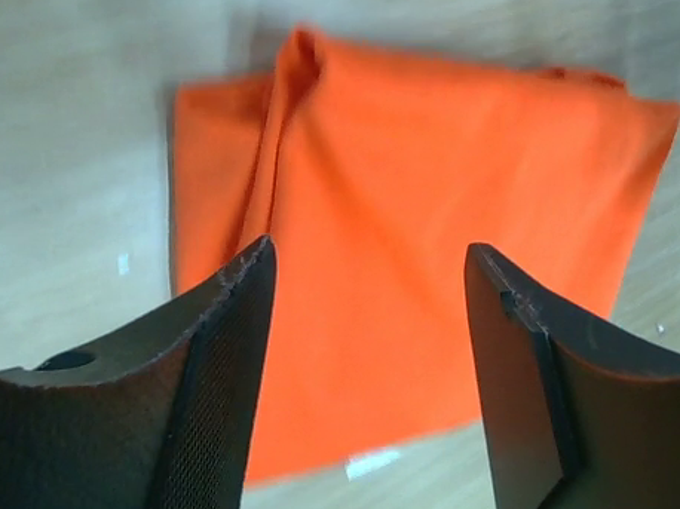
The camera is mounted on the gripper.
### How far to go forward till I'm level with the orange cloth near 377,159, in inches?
about 2.6 in

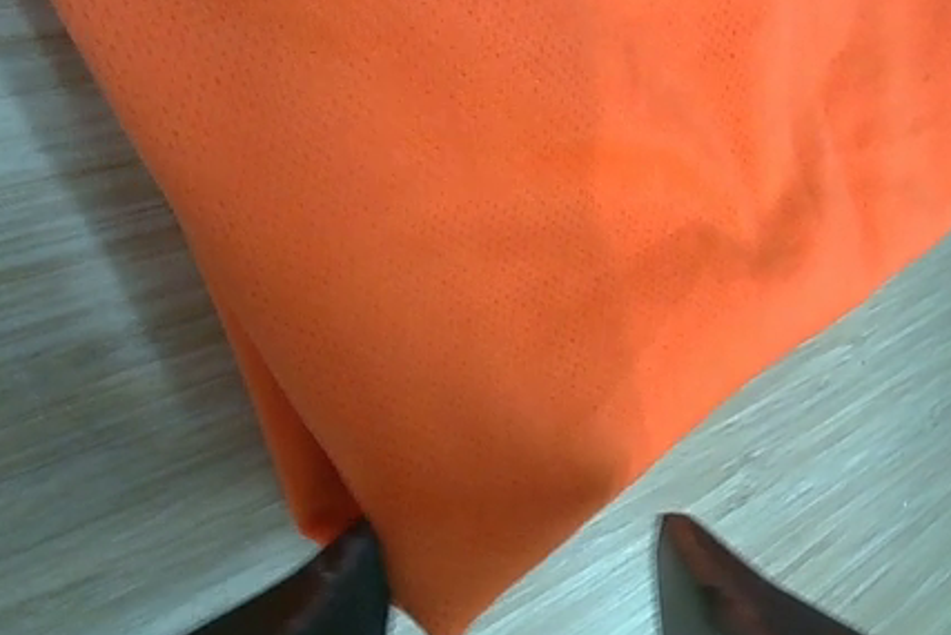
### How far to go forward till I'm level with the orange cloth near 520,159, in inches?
about 1.6 in

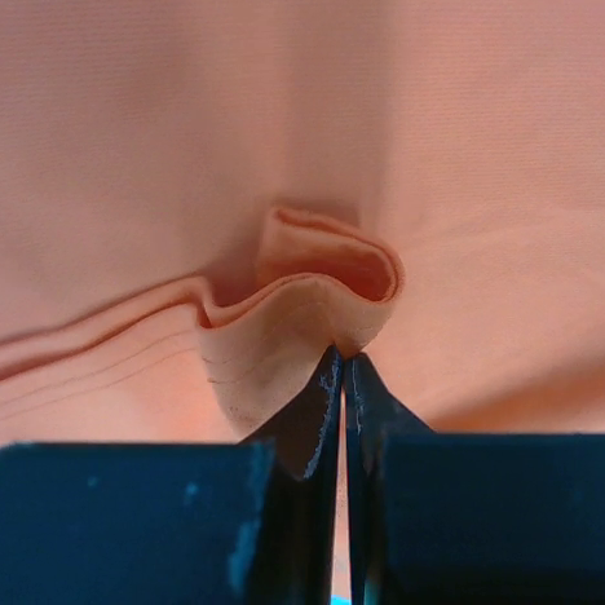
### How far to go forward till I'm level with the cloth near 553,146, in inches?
about 1.5 in

